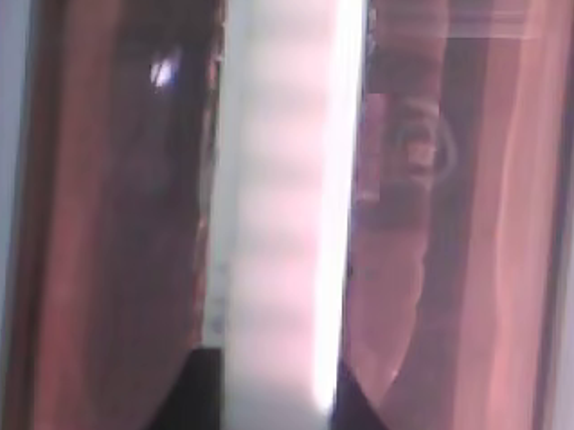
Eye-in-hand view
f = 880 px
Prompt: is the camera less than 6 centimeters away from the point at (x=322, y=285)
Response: no

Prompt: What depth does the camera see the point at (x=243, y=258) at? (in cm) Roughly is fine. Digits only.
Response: 9

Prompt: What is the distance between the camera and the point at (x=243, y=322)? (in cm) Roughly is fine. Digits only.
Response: 9

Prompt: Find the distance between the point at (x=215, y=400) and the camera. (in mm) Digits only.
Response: 99

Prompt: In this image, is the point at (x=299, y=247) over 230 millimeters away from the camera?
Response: no

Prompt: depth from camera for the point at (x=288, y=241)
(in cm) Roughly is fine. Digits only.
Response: 9

